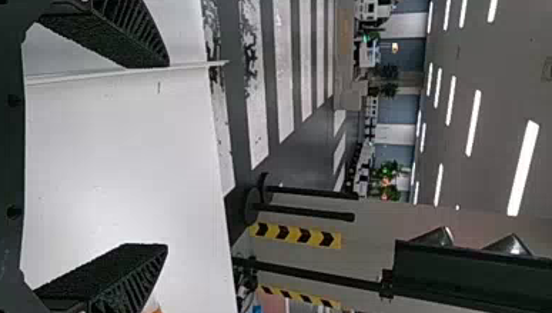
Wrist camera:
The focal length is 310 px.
Find the distance between point x=464, y=70 and the camera. -> 6.52 metres
need distance point x=464, y=70 to point x=228, y=180 -> 6.43 metres
Can you tell if point x=288, y=96 is more than 5 metres away from the camera? (Y/N) -> N
